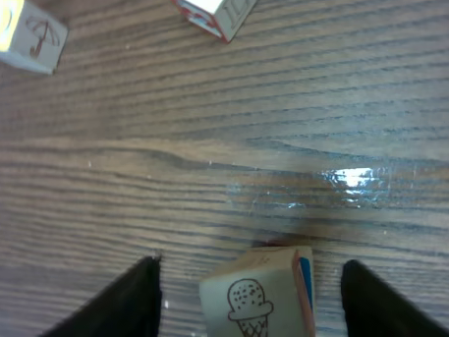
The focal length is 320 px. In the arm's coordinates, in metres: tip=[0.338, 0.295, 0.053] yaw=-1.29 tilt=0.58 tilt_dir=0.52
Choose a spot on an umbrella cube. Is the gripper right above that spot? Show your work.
Umbrella cube: at (17, 33)
Spot straight below the gripper: (279, 247)
Offset right in the picture ≈ -0.134 m
Offset up in the picture ≈ 0.107 m
Picture right, in the arm's axes = (cos(yaw), sin(yaw)) = (cos(-1.29), sin(-1.29)) = (0.277, -0.961)
Picture up, in the arm's axes = (-sin(yaw), cos(yaw)) = (0.961, 0.277)
Move = offset right × picture right + offset up × picture up = -0.134 × (0.277, -0.961) + 0.107 × (0.961, 0.277) = (0.066, 0.158) m
Goal = tip + move = (0.338, 0.295) + (0.066, 0.158) = (0.404, 0.453) m
Distance to move = √(0.066² + 0.158²) = 0.171 m
Lined up (within 0.02 m)? 0.171 ≥ 0.02, so no
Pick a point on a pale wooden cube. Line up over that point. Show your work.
Pale wooden cube: at (215, 4)
Spot straight below the gripper: (279, 247)
Offset right in the picture ≈ -0.026 m
Offset up in the picture ≈ 0.112 m
Picture right, in the arm's axes = (cos(yaw), sin(yaw)) = (cos(-1.29), sin(-1.29)) = (0.277, -0.961)
Picture up, in the arm's axes = (-sin(yaw), cos(yaw)) = (0.961, 0.277)
Move = offset right × picture right + offset up × picture up = -0.026 × (0.277, -0.961) + 0.112 × (0.961, 0.277) = (0.100, 0.056) m
Goal = tip + move = (0.338, 0.295) + (0.100, 0.056) = (0.438, 0.351) m
Distance to move = √(0.100² + 0.056²) = 0.115 m
Already lined up (within 0.02 m)? 0.115 ≥ 0.02, so no
